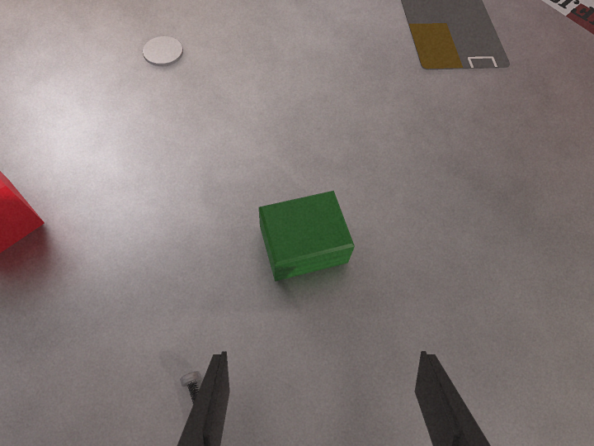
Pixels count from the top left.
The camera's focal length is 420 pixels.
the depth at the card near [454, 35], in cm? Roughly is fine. 26 cm
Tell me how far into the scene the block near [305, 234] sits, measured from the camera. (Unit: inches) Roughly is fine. 7 in
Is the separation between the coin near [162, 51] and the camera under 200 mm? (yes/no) No
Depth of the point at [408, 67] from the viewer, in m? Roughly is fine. 0.25 m
